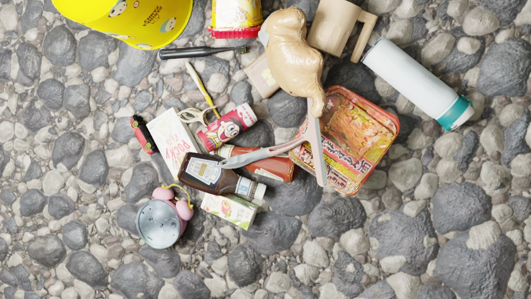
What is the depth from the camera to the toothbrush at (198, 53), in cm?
102.6
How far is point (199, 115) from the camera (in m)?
1.009
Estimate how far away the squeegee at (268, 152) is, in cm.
91.3
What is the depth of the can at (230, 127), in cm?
98.2
